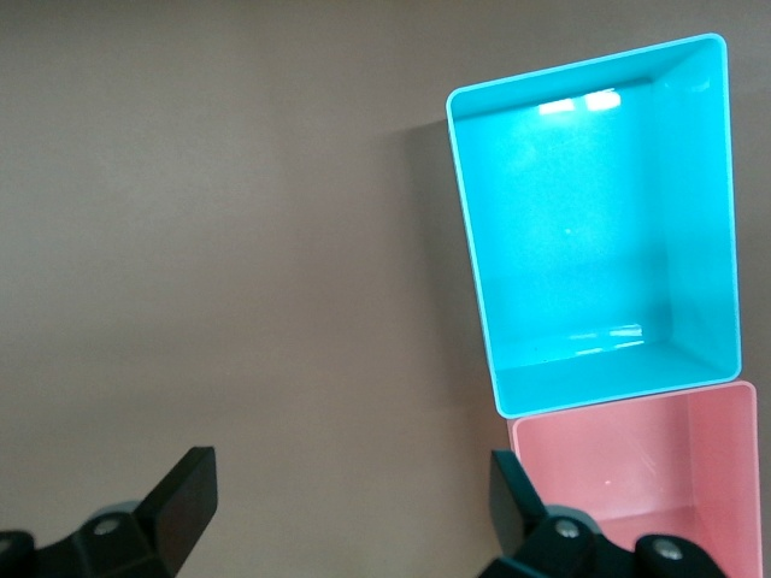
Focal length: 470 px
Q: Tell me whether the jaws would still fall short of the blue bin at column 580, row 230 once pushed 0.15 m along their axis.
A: Yes.
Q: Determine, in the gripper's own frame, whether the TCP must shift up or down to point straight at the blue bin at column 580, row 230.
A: Up.
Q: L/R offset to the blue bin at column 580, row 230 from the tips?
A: 23 cm right.
